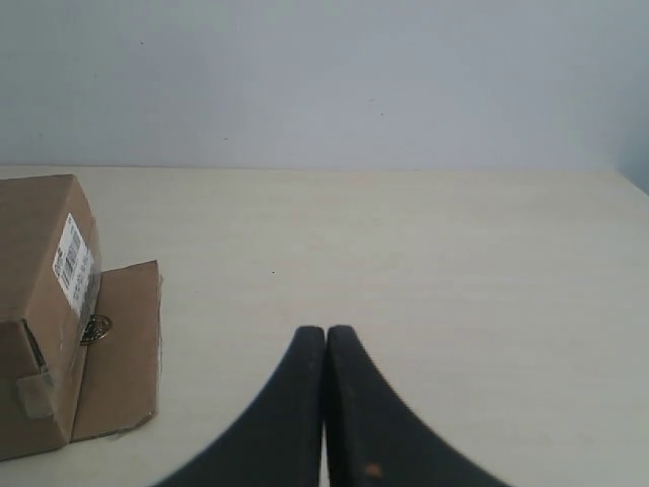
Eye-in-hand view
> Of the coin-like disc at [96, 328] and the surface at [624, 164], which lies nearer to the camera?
the coin-like disc at [96, 328]
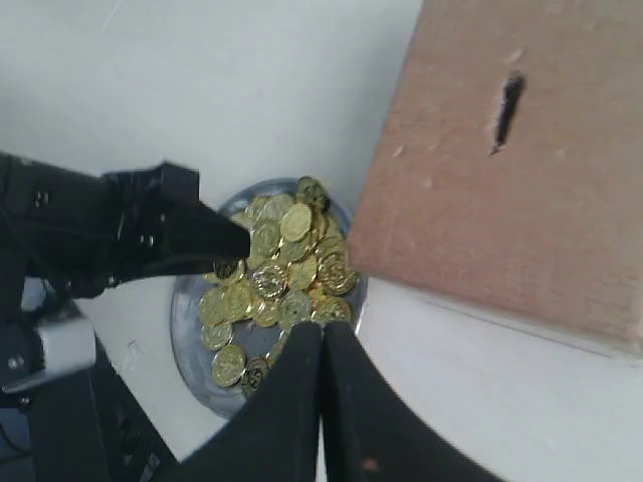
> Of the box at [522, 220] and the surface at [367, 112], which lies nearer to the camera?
the box at [522, 220]
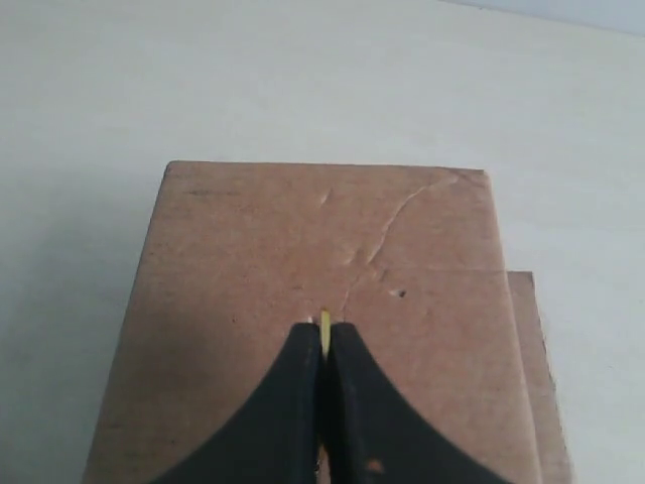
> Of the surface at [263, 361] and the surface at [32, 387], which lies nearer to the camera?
the surface at [263, 361]
